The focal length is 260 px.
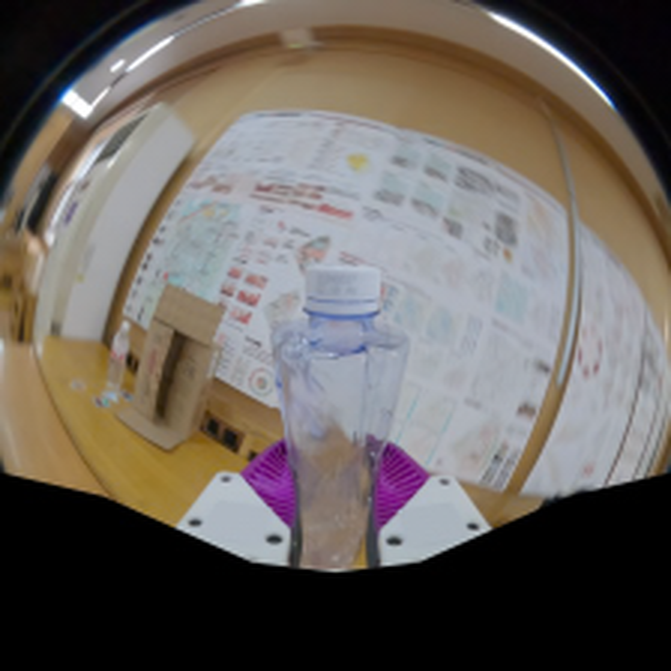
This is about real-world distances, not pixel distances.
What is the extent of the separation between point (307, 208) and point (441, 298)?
0.531 meters

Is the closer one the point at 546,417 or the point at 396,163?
the point at 546,417

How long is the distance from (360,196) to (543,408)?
0.963 metres

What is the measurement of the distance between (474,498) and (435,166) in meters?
1.197

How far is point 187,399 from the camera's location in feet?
2.077

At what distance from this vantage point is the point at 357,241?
30.75 inches

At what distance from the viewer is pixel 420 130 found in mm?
809

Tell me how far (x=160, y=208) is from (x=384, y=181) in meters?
1.035

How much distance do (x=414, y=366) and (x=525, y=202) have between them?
2.662 feet

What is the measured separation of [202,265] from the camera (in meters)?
0.850

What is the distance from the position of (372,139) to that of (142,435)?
1.289 meters

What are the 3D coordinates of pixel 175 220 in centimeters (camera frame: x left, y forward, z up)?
(70.0, 90.1, 49.9)

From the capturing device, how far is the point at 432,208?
764 mm

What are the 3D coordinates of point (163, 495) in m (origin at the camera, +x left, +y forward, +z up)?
(0.362, 0.371, -0.338)

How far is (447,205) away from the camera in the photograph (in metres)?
0.759

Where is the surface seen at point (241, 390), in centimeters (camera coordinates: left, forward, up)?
(29.9, 77.9, -17.8)

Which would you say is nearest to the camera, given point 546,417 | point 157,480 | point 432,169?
point 157,480

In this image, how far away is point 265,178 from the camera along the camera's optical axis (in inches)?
33.87

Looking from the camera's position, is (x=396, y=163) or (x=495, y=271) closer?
(x=495, y=271)

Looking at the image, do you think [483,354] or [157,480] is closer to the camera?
[157,480]

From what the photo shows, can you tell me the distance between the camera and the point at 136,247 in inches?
36.51

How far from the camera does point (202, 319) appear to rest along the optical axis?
2.051 feet

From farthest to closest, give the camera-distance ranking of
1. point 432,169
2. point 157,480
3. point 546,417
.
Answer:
point 432,169 → point 546,417 → point 157,480
